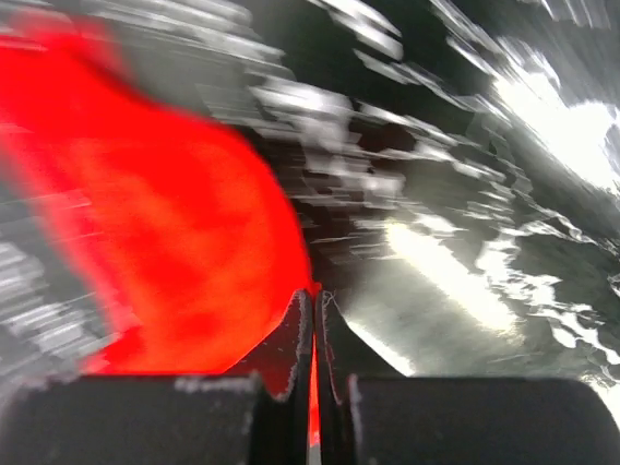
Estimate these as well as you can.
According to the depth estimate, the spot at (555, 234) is 24 centimetres from the camera.
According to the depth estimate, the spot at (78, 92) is 31 centimetres from the camera.
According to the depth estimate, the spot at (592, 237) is 24 centimetres from the camera.
